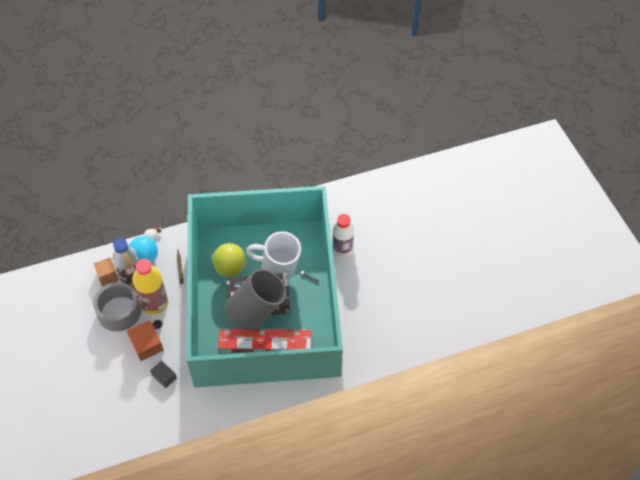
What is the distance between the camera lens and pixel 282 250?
74.30 inches

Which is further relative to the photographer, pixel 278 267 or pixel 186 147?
pixel 186 147

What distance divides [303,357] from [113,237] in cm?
141.1

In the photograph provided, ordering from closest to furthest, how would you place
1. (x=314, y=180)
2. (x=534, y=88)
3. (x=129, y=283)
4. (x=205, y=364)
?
(x=205, y=364) → (x=129, y=283) → (x=314, y=180) → (x=534, y=88)

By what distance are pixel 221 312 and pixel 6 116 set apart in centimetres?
176.9

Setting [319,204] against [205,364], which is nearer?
[205,364]

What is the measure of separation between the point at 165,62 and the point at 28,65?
52.8cm

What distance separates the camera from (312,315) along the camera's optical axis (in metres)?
1.861

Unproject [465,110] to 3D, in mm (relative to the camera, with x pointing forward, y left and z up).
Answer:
(3242, -539, 480)

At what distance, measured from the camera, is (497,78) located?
3.335m

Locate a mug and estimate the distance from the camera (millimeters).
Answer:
(250, 304), 1680 millimeters

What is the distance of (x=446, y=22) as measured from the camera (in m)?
3.510

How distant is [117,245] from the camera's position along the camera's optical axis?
5.875 ft

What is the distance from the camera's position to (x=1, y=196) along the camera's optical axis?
3020 millimetres

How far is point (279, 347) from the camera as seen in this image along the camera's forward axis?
1.777 meters

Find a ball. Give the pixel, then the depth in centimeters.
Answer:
(145,248), 188.7 centimeters

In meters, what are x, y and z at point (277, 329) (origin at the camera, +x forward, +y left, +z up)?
(1.800, 0.087, -0.184)

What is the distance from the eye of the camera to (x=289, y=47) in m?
3.431

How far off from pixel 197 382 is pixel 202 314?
0.552 ft
